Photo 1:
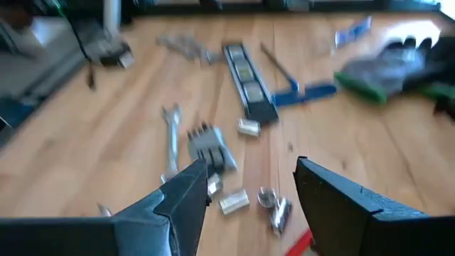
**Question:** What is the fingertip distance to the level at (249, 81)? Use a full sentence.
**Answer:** Right now, the level at (249, 81) is 25.6 cm from the gripper tips.

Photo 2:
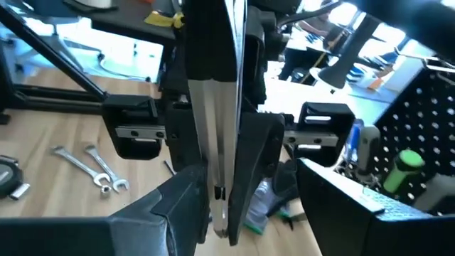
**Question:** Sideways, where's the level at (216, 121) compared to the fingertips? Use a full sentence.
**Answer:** The side-to-side move that centers the gripper on the level at (216, 121) is 1.7 cm to the left.

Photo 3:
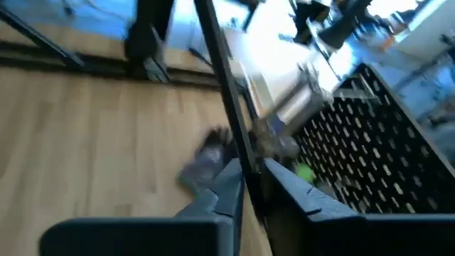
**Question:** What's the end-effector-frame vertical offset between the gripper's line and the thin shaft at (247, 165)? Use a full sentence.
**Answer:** Looking through the wrist camera, the vertical separation between the gripper's forward line and the thin shaft at (247, 165) is 0.8 cm up.

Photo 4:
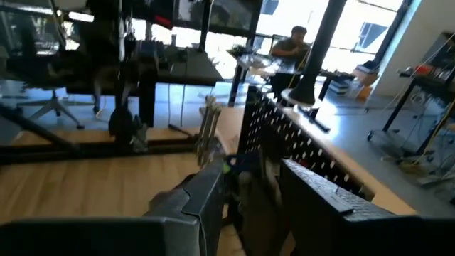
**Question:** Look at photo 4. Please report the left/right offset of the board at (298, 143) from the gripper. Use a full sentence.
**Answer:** Measured sideways from the fingers, the position of the board at (298, 143) is 9.1 cm to the right.

